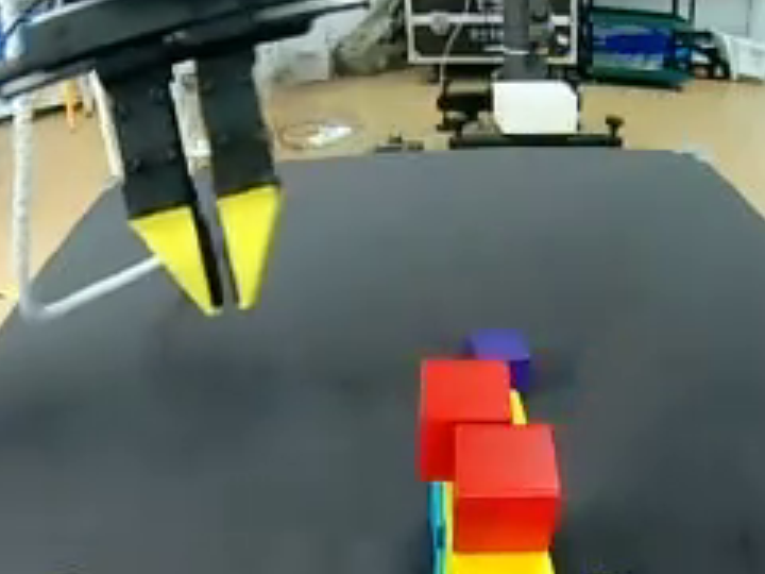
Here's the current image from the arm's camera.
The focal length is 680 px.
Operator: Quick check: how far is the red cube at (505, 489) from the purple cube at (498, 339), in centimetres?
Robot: The distance is about 21.3 centimetres.
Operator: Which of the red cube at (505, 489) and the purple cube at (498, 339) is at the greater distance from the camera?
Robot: The purple cube is the more distant one.
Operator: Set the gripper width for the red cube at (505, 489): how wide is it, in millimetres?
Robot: Looks like 31 millimetres.
